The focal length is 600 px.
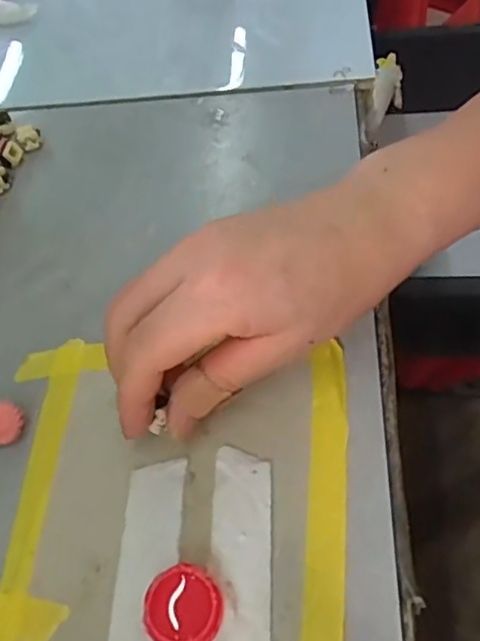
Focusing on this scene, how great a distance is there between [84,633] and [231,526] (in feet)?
0.219

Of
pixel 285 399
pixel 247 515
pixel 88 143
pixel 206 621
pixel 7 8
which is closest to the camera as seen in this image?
pixel 206 621

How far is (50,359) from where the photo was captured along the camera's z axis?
11.62 inches

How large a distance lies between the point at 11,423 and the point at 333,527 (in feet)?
0.483

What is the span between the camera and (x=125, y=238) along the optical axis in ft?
1.093

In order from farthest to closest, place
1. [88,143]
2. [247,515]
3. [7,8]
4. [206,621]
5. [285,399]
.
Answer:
[7,8] > [88,143] > [285,399] > [247,515] > [206,621]

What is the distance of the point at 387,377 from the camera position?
27.8 centimetres

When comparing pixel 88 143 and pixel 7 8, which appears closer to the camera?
pixel 88 143

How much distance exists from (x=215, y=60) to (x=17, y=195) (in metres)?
0.202

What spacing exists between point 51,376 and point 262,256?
132 millimetres

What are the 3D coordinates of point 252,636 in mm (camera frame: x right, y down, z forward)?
(4, 113, 219)

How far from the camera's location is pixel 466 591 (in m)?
0.379

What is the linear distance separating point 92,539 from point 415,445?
307 mm

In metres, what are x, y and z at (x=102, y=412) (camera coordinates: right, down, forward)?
(-0.063, 0.042, 0.274)

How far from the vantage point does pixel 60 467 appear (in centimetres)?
26.2

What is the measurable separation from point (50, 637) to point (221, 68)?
40.5 cm

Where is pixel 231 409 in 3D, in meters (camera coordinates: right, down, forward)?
(-0.004, 0.040, 0.269)

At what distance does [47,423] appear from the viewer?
273 mm

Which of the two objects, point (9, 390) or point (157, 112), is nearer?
point (9, 390)

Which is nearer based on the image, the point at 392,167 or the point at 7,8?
the point at 392,167

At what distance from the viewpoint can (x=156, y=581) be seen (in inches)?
8.91

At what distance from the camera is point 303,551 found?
235mm

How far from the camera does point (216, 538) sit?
9.35 inches
